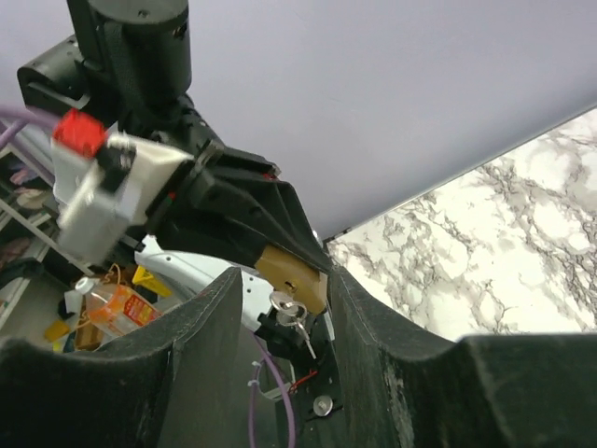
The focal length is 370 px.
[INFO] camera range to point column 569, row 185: 592 millimeters
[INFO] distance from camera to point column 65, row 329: 2363 millimeters
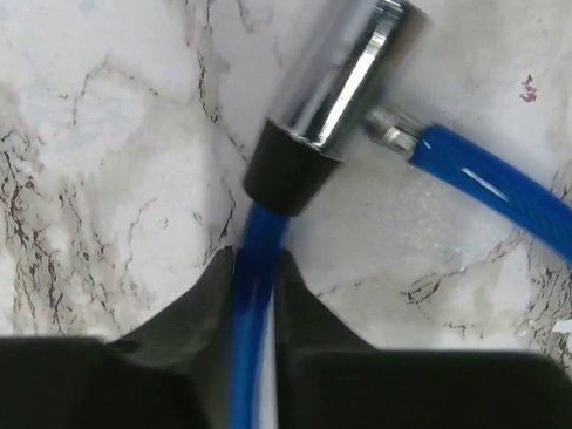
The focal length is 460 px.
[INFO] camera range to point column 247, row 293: 136 millimeters
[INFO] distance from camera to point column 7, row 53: 130 millimeters
